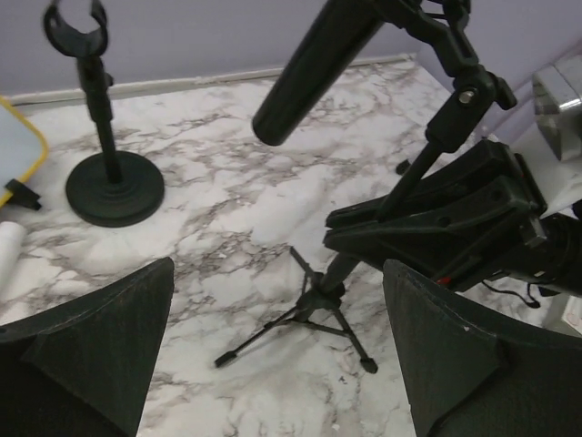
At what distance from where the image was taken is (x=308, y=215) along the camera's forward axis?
0.500 m

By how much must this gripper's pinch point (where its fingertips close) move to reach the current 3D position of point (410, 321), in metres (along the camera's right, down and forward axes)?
(0.044, 0.013, -0.034)

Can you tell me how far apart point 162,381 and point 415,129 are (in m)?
0.601

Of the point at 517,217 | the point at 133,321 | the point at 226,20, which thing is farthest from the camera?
the point at 226,20

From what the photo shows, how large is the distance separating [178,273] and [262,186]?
174mm

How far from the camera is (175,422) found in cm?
32.4

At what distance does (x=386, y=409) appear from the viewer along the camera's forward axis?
37.8 centimetres

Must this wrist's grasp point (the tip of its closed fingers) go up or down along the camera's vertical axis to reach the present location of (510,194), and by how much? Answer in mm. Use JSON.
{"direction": "up", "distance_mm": 35}

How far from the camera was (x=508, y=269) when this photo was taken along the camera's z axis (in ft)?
0.780

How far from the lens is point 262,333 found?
0.383 metres

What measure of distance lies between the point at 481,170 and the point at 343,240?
99 mm

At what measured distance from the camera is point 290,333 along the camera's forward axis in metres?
0.398

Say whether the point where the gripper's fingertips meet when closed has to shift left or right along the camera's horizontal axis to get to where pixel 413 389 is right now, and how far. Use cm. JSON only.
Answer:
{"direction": "right", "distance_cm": 4.5}

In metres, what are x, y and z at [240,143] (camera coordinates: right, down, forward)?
(-0.082, -0.122, 0.545)

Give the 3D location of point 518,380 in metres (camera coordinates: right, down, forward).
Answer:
(0.039, 0.027, 0.060)

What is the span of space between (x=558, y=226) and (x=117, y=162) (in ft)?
1.386

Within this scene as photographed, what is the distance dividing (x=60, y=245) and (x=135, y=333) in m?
0.344

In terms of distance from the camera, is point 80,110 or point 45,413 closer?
point 45,413

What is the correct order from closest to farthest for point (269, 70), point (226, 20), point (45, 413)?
point (45, 413)
point (226, 20)
point (269, 70)

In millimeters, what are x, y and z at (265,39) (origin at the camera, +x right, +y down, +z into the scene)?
(-51, -330, 638)

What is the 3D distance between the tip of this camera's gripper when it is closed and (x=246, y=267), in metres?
0.288

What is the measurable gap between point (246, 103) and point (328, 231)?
0.417 m

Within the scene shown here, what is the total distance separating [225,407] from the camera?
341mm

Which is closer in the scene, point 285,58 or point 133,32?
point 133,32

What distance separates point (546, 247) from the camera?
23.4cm

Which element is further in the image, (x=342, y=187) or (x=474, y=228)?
(x=342, y=187)

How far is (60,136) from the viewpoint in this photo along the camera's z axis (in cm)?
47.0
